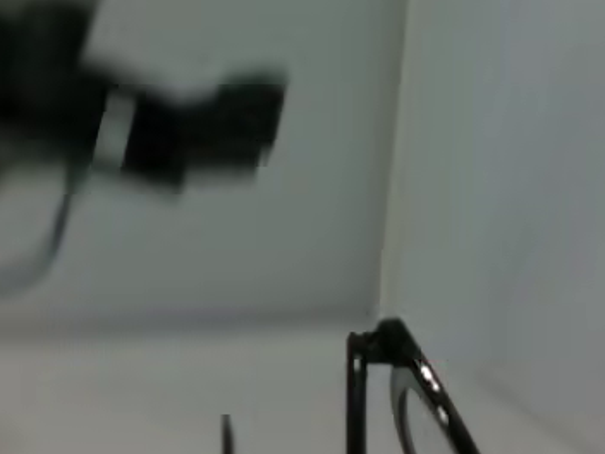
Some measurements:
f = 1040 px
Am I right that the spot at <573, 140> is closer to the camera than the spot at <344, 131>, or not?
Yes.

Depth reading at the spot at <370, 281>, in mm?
929 millimetres.

Roughly how far is the spot at <344, 131> from the spot at <274, 399> in the actual scene, in mm?
234 millimetres.

